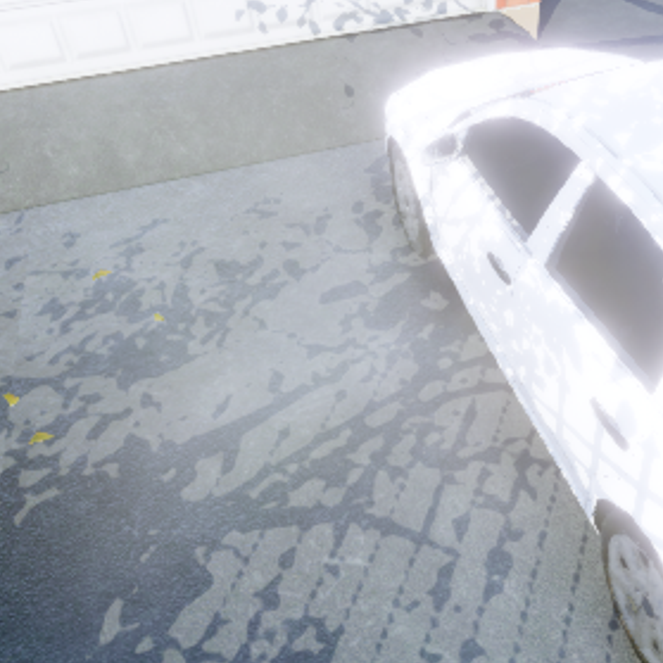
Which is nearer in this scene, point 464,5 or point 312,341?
point 312,341

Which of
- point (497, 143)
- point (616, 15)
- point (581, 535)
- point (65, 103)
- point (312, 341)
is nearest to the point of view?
point (581, 535)

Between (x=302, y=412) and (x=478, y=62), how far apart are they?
96.7 inches

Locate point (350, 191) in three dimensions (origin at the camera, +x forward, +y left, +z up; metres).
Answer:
(5.26, -0.17, 0.97)

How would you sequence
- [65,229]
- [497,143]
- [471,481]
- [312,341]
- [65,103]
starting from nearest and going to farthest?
[471,481] < [497,143] < [312,341] < [65,229] < [65,103]

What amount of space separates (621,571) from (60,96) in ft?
18.0

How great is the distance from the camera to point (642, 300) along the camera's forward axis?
10.6 ft

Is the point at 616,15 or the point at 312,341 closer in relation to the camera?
the point at 312,341

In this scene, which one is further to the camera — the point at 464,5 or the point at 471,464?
the point at 464,5

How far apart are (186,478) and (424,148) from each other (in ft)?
6.01

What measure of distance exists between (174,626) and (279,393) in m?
1.23

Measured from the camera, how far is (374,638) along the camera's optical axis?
2.84m

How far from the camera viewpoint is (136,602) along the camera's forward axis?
3129 millimetres

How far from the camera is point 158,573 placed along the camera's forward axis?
126 inches

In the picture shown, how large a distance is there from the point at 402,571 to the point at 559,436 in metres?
0.83

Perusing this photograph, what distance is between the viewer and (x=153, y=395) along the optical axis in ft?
13.1

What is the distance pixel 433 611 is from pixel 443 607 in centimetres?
4

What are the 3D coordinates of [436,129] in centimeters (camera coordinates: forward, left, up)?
(385, -56, 104)

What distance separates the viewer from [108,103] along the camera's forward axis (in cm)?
615

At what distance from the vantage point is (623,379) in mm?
2306

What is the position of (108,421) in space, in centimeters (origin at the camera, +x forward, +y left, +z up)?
(391, 105, -44)

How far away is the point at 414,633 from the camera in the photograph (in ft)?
9.27

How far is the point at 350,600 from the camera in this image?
297 centimetres
